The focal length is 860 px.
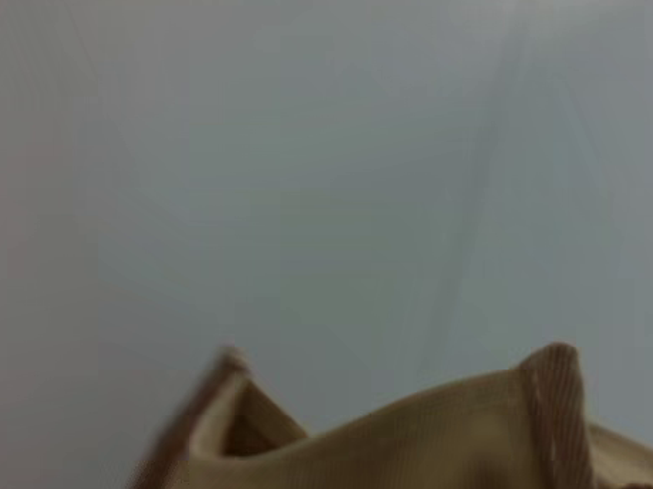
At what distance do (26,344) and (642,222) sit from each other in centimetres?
47.5

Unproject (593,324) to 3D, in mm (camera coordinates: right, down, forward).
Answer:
(187, 57, 625)

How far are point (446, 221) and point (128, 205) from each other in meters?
0.211

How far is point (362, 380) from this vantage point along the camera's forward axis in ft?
1.571

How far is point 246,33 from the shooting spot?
427 millimetres

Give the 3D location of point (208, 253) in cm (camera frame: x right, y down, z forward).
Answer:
(-5.7, 0.4, 41.3)

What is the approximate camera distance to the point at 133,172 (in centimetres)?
38.8

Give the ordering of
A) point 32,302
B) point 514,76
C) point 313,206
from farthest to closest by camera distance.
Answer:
1. point 514,76
2. point 313,206
3. point 32,302

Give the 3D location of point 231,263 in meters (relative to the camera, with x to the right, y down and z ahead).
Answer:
(-0.046, 0.009, 0.421)

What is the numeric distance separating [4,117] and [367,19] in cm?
21.2

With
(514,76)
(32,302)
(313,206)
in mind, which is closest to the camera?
(32,302)

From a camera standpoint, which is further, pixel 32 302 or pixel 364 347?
pixel 364 347

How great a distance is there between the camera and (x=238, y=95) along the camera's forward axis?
424mm

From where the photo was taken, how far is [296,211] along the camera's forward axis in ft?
1.472

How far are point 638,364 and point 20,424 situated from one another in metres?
0.473

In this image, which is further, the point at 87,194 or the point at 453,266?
the point at 453,266

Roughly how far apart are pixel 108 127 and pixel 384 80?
0.173 metres

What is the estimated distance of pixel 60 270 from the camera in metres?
0.364

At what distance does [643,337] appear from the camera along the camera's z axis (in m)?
0.667

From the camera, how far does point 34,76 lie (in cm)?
36.1

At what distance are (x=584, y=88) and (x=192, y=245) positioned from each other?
332 mm

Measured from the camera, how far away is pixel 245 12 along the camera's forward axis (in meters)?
0.427
